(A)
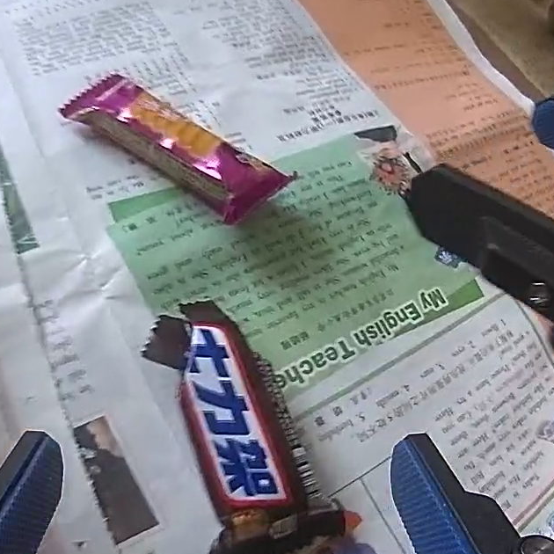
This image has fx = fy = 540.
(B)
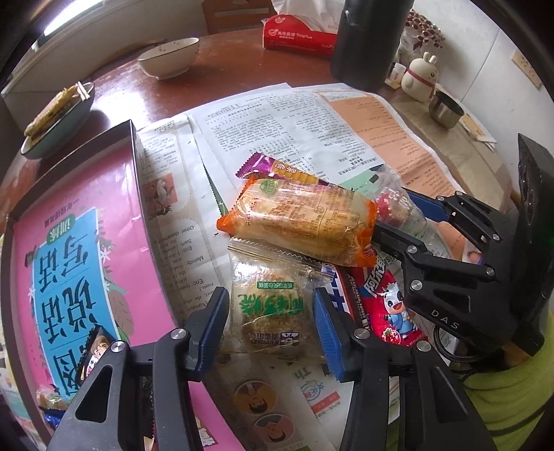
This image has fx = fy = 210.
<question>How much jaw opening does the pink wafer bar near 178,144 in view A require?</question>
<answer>Something like 2.3 centimeters.</answer>
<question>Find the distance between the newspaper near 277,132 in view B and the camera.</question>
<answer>Estimated at 20.1 centimeters.</answer>
